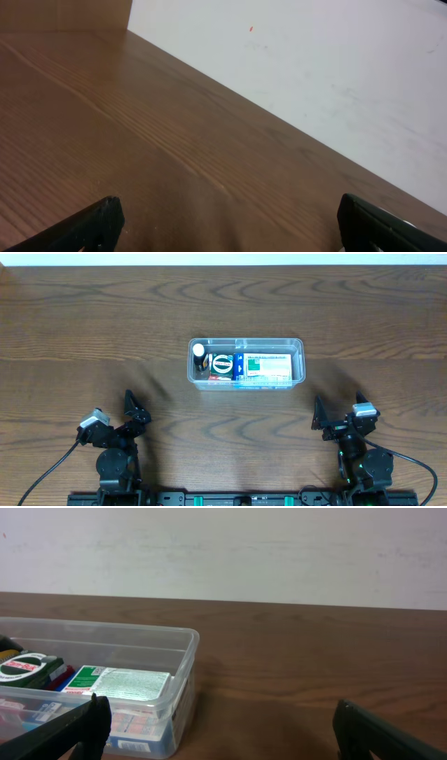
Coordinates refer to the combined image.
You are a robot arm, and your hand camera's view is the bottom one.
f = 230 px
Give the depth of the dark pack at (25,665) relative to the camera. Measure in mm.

281mm or so.

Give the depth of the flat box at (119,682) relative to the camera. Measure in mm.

265mm or so.

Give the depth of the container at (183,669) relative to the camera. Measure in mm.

224mm or so.

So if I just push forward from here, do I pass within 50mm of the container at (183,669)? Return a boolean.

false

